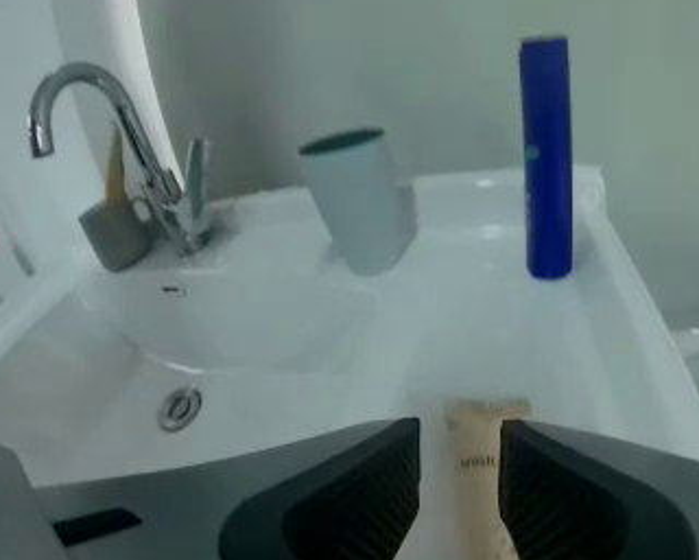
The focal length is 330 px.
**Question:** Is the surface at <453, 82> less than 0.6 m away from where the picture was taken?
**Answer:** Yes.

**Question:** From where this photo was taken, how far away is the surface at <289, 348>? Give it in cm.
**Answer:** 40 cm.

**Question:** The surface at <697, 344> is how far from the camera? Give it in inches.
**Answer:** 14 in.

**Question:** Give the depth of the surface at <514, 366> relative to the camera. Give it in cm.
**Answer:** 19 cm.

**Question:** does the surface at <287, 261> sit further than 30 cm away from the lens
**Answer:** Yes.

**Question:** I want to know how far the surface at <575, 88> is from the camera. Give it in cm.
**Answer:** 30 cm.

